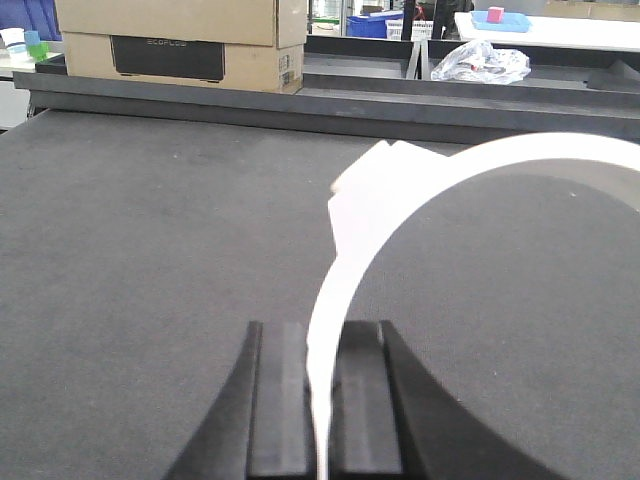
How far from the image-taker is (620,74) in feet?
5.578

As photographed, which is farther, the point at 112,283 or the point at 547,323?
the point at 112,283

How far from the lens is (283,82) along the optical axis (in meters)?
1.046

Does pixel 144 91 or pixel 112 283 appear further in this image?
pixel 144 91

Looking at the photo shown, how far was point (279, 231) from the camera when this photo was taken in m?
0.720

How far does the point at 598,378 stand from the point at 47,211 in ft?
2.482

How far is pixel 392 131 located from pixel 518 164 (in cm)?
90.8

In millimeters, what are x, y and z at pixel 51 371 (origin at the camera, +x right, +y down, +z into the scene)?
(-265, 146, 497)

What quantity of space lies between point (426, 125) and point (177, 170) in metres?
0.484

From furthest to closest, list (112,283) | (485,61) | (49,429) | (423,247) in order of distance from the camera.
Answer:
1. (485,61)
2. (423,247)
3. (112,283)
4. (49,429)

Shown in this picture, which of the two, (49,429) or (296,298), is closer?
(49,429)

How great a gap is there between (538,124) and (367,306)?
57.4cm

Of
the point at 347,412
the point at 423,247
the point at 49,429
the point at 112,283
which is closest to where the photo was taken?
the point at 347,412

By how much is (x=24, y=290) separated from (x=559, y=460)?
597 mm

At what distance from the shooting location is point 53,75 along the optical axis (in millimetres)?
1069

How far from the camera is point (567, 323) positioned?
565 mm

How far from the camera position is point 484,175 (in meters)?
0.118

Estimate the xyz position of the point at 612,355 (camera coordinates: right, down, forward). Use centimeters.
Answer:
(30.7, 13.8, 52.4)

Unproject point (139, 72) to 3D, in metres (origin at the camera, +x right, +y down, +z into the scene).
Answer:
(-0.381, -0.323, 1.061)

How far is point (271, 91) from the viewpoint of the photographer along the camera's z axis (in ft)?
3.378

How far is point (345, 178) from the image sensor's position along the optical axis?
0.159 meters

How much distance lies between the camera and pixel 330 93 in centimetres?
116.7

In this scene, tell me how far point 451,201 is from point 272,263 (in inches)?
12.54
